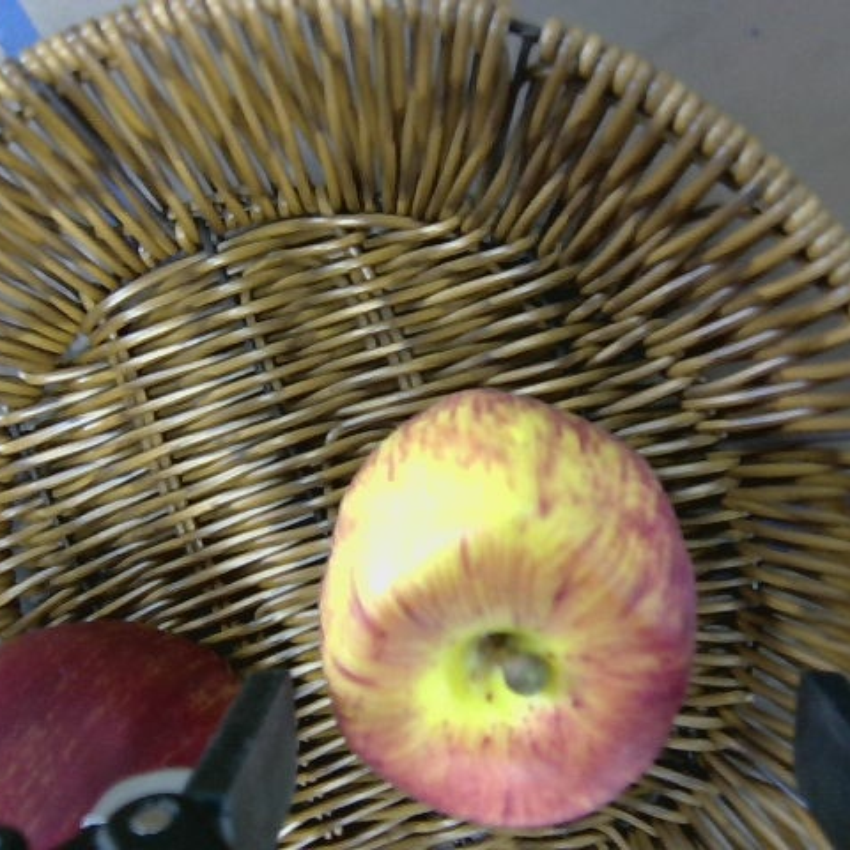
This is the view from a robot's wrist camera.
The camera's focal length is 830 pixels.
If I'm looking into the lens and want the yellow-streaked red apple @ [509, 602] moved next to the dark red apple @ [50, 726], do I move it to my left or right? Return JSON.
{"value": "right"}
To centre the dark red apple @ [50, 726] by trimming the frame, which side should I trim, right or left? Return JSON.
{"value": "right"}
